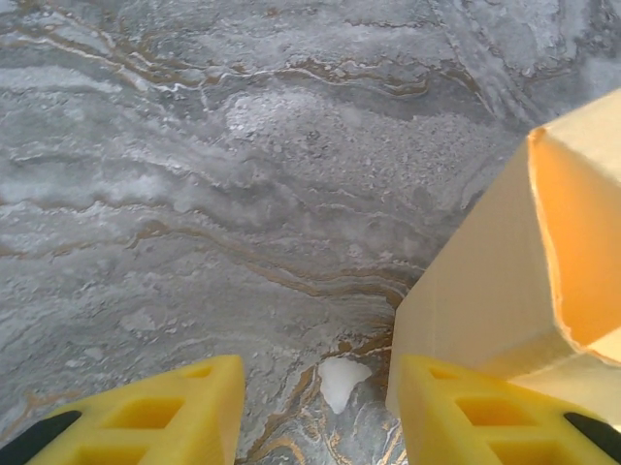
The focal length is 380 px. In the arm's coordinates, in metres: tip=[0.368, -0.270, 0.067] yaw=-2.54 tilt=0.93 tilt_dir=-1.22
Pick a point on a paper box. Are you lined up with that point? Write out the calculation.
Paper box: pixel (516, 302)
Going straight down, the gripper lands at: (277, 387)
Offset right in the picture ≈ 0.029 m
Offset up in the picture ≈ 0.012 m
Picture right, in the arm's axes = (cos(yaw), sin(yaw)) = (cos(-2.54), sin(-2.54)) = (-0.824, -0.566)
Picture up, in the arm's axes = (-sin(yaw), cos(yaw)) = (0.566, -0.824)
Move = offset right × picture right + offset up × picture up = 0.029 × (-0.824, -0.566) + 0.012 × (0.566, -0.824) = (-0.017, -0.026) m
New position = tip + move = (0.368, -0.270) + (-0.017, -0.026) = (0.351, -0.296) m
Length of the move = √((-0.017)² + (-0.026)²) = 0.031 m
Lined up (within 0.02 m)? 0.031 ≥ 0.02, so no
